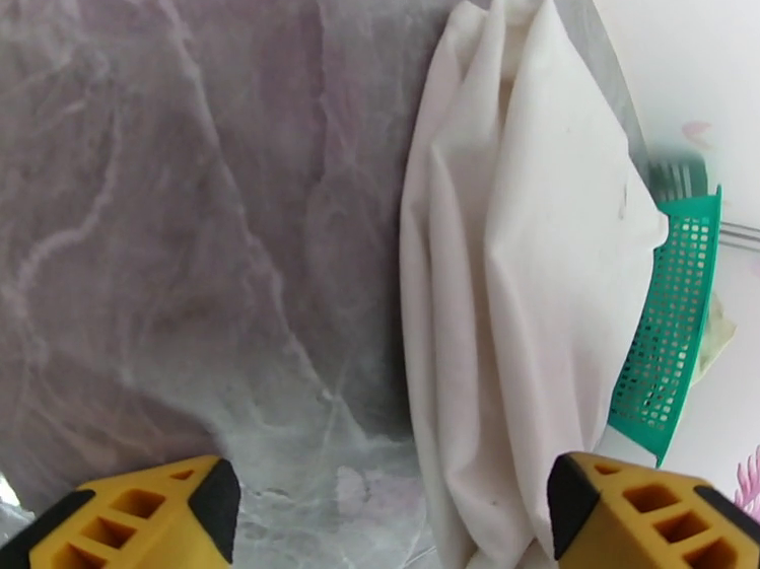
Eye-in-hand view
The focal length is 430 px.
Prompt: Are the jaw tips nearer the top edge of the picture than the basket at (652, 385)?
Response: No.

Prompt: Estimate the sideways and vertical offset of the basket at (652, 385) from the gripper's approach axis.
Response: Go 30 centimetres to the right and 22 centimetres down.

